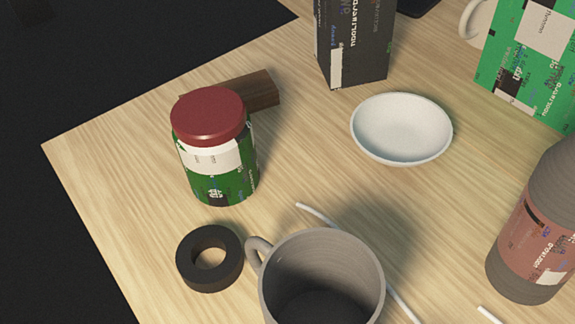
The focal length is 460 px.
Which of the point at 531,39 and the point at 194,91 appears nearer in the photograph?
the point at 194,91

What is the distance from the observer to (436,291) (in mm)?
400

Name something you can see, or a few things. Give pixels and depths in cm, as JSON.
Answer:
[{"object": "jar", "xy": [215, 145], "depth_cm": 39.9}, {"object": "bowl", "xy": [400, 129], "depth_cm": 51.8}, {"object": "mug", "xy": [317, 278], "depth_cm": 38.5}]

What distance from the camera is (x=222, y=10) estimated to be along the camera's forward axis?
2.317 meters

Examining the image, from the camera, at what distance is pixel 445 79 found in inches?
22.46

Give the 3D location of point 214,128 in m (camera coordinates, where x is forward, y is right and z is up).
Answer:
(0.395, -0.062, 0.028)

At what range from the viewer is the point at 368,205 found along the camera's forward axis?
46.1 cm

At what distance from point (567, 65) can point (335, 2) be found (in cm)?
23.7

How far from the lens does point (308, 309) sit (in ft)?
1.288

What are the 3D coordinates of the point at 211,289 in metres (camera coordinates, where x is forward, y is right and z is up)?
(0.405, -0.066, -0.111)

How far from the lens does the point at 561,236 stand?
0.309 meters

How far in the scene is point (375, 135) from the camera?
51.4 cm

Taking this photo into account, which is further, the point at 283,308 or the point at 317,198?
the point at 317,198

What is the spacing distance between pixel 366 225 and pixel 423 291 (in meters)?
0.079

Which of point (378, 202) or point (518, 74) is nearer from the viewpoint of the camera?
point (378, 202)

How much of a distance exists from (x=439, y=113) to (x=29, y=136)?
5.817ft

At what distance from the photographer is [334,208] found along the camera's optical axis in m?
0.461

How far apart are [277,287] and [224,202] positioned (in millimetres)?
127
